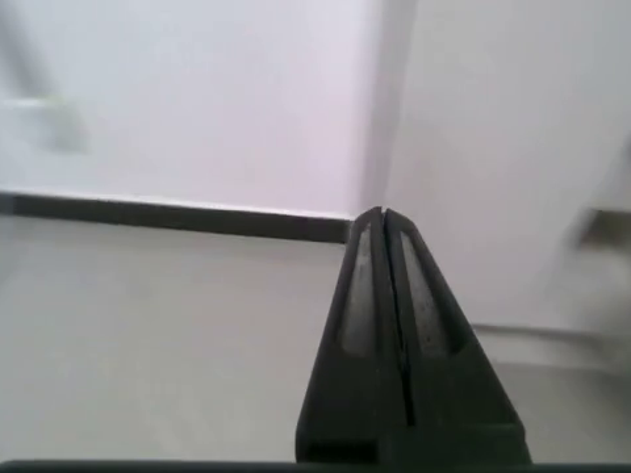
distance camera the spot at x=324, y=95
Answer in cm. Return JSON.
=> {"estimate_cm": 58.3}
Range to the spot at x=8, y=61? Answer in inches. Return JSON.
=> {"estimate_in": 23.2}
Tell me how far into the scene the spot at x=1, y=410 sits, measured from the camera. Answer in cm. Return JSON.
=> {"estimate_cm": 61.6}
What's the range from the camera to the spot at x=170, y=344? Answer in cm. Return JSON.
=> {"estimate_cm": 66.8}
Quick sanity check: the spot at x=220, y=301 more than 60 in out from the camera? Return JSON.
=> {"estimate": false}
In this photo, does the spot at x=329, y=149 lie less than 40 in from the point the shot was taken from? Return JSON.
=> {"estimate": true}
